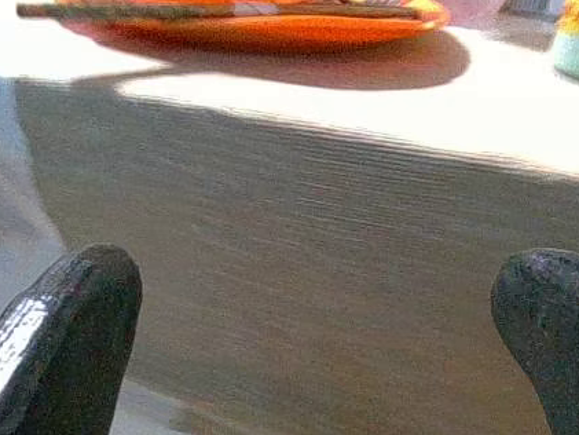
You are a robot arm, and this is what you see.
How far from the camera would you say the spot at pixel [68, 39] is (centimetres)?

25.7 cm

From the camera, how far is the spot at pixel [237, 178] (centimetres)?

19.6 cm

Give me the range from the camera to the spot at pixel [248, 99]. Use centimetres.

19.6 cm

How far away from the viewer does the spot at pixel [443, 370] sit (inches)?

8.2 in

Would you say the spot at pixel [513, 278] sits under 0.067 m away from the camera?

No

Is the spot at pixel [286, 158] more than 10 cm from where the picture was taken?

Yes

